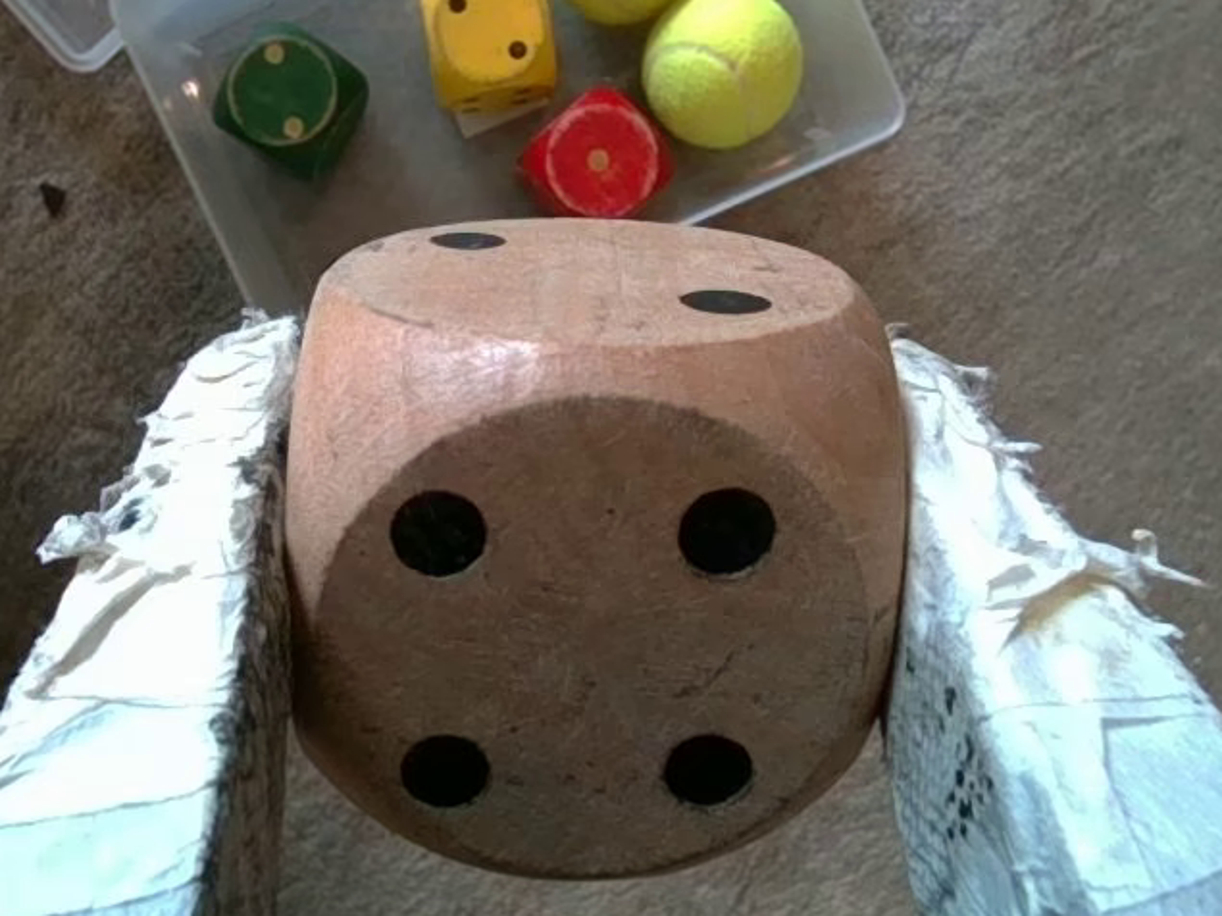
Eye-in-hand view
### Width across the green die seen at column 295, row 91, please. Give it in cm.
5.5 cm

